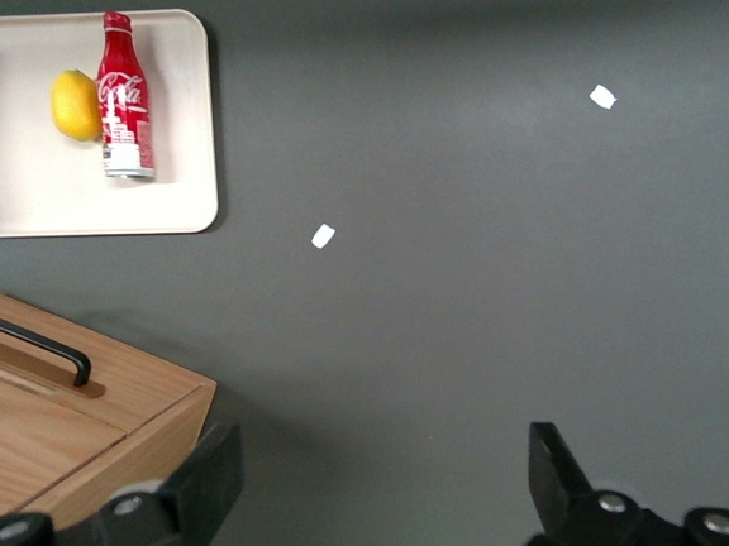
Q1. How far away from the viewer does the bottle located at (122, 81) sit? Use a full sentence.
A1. The bottle located at (122, 81) lies at roughly 0.543 m from the camera.

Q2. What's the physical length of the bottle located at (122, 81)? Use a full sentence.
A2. The estimate for the length of the bottle located at (122, 81) is 0.181 m.

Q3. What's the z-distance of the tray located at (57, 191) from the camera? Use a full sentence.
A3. The depth at the tray located at (57, 191) is 0.613 m.

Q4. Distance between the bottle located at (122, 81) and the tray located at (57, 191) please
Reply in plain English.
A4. Straight-line distance, the bottle located at (122, 81) to the tray located at (57, 191): 0.182 m.

